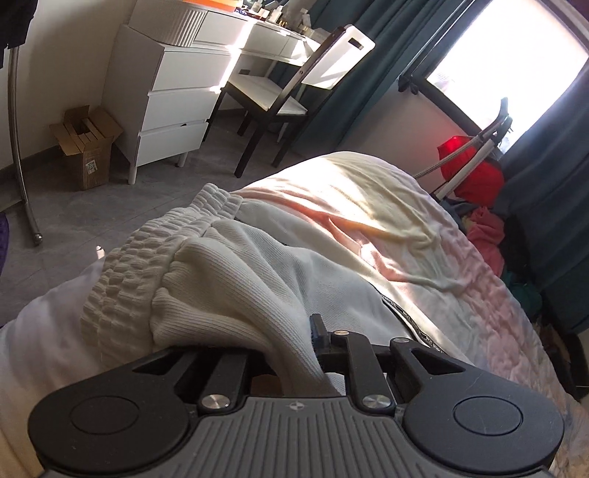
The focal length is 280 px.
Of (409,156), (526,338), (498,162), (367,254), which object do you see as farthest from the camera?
(409,156)

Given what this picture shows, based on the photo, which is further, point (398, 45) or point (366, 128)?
point (366, 128)

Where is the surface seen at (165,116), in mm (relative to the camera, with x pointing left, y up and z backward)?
(510, 547, -867)

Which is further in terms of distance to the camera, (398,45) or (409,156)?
(409,156)

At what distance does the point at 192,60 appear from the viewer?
2.406ft

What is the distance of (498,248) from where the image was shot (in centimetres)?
123.0

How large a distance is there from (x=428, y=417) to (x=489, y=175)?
146.3 cm

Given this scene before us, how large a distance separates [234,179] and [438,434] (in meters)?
1.451

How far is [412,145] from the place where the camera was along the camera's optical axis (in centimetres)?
156.5

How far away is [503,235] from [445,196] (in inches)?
19.58

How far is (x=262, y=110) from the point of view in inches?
45.35

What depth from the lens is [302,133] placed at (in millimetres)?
1704

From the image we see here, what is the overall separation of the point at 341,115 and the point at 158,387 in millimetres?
1815

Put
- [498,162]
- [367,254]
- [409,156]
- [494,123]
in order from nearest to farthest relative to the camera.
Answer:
[367,254] < [494,123] < [498,162] < [409,156]

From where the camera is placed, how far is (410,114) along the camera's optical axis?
148.3 cm

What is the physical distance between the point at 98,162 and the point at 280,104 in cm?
83.6

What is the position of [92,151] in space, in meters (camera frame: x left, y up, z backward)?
(0.792, 0.412, -0.781)

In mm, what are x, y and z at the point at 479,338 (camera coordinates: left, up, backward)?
(-375, -168, -457)

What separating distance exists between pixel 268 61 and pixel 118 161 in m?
1.182

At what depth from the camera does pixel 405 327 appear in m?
0.294

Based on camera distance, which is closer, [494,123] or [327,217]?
[327,217]

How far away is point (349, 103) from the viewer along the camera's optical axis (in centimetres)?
151.5

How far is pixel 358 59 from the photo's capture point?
108.3 cm
